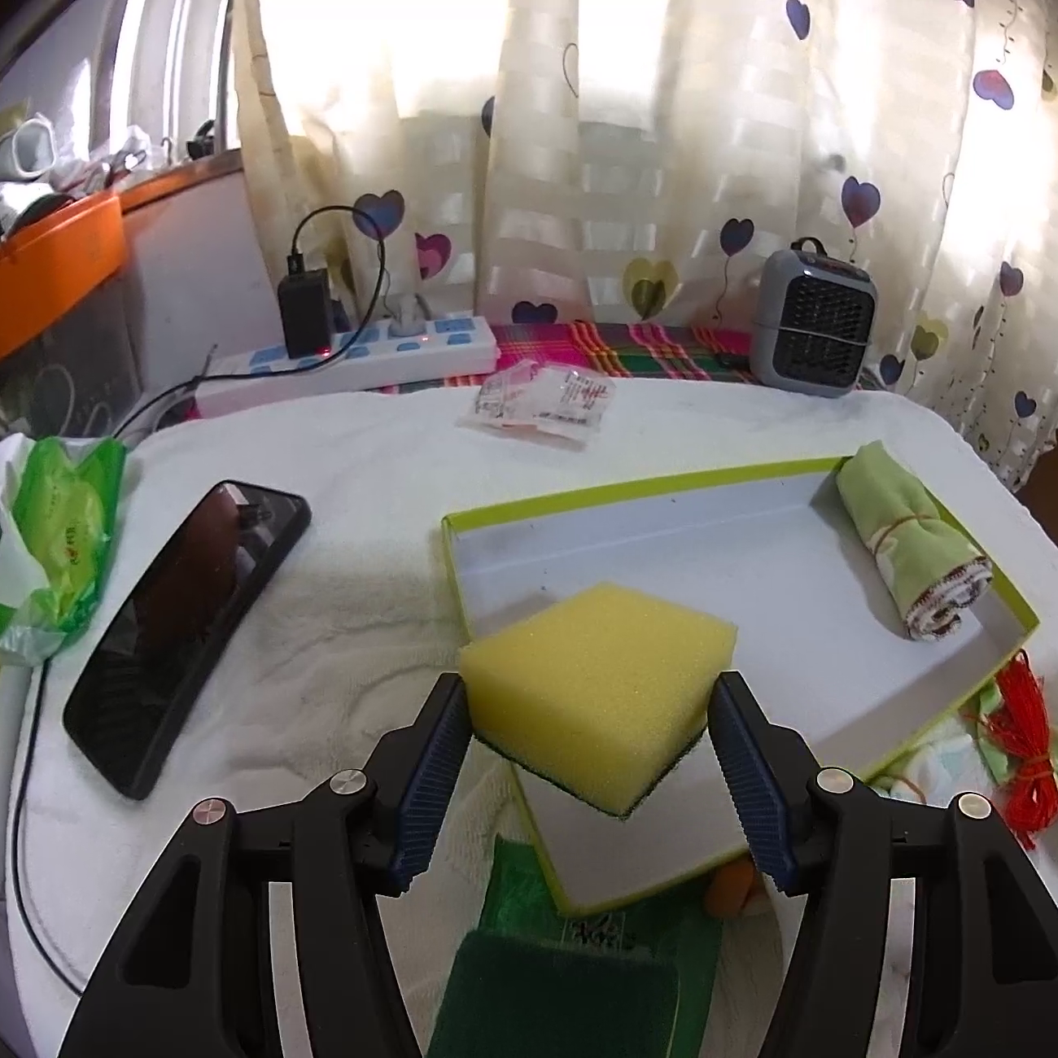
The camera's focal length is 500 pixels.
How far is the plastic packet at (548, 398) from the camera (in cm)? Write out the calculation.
True size ≈ 8.2 cm
Endpoints: (480, 388), (605, 408)
Size in the image = sqrt((605 - 480)^2 + (408 - 388)^2) = 127 px
Distance from the camera = focal length * true size / size in the image = 500 * 8.2 / 127 = 32.3 cm
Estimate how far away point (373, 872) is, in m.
0.060
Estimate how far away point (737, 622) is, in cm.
21.3
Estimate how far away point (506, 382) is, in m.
0.309
